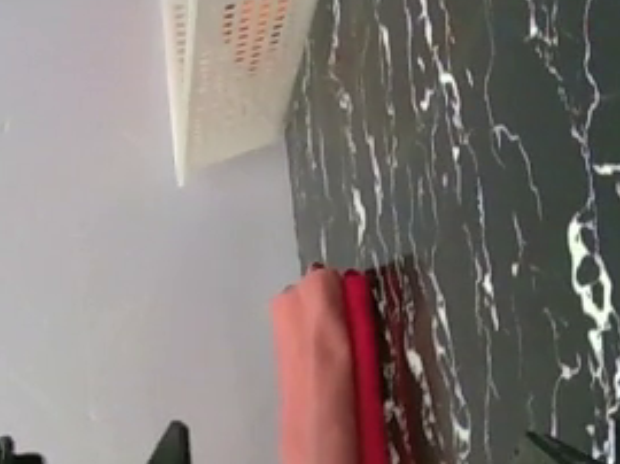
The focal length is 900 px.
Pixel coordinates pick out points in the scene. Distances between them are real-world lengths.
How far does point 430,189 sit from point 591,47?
0.178 meters

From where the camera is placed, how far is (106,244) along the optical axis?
0.896 m

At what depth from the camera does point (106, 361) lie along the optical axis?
0.867 m

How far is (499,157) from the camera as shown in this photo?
398 mm

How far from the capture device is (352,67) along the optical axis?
63.3 cm

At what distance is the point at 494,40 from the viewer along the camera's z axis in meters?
0.396

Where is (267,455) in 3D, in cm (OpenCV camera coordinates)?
(-4.2, 22.1, 86.8)

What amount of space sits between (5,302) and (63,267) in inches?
2.56

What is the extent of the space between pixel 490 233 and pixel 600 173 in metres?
0.098

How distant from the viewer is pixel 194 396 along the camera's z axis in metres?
0.872

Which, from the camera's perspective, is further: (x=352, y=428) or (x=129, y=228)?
(x=129, y=228)

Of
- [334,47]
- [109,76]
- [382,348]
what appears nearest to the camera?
[382,348]

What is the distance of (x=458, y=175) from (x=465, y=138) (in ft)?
0.062

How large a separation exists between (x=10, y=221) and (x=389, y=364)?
47.1cm

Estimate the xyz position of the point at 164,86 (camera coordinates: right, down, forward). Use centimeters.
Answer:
(-15.2, -14.9, 94.8)

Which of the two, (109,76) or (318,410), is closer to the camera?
(318,410)

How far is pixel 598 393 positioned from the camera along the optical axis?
0.322 metres

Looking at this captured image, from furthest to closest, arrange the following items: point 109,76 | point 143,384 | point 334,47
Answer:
point 109,76
point 143,384
point 334,47

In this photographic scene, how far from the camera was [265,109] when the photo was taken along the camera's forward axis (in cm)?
83.0

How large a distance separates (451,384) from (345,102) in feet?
0.833

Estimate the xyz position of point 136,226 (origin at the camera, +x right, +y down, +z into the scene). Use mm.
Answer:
(-175, -5, 905)

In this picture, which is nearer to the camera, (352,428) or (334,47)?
(352,428)

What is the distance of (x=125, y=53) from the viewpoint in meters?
0.951
